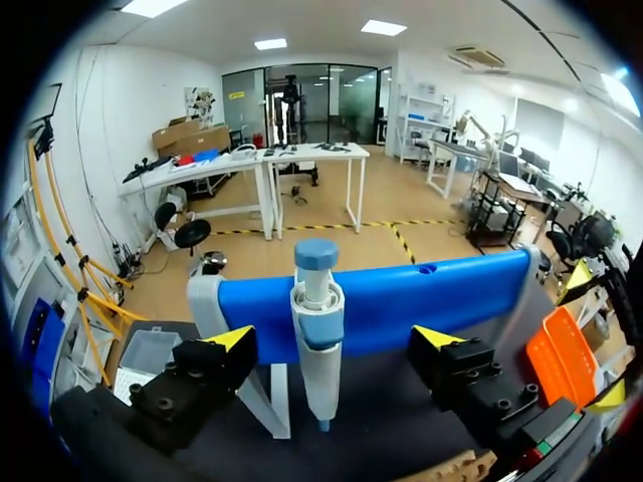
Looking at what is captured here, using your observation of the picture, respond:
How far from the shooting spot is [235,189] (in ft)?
9.224

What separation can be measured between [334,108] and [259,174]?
14.368 ft

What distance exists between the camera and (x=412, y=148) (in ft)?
12.492

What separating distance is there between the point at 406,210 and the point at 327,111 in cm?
393.1

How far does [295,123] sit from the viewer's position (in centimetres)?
246.8

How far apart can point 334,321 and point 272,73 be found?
593.8 cm

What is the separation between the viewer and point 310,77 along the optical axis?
395.8 centimetres

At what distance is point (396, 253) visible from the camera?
68.96 inches

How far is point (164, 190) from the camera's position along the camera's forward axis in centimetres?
214.9

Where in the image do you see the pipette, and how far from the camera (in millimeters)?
(316, 302), 97 millimeters

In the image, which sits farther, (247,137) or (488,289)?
(247,137)

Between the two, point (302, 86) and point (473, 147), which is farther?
point (302, 86)

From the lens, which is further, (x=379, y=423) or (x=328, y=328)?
(x=379, y=423)

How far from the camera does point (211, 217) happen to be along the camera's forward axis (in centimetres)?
223.8

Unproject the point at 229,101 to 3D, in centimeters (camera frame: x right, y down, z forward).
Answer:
(-264.1, -386.7, 404.1)

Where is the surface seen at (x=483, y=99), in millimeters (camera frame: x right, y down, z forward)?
(3714, -3700, 3176)

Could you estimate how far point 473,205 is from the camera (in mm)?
2258

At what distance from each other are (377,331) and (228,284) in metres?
0.102
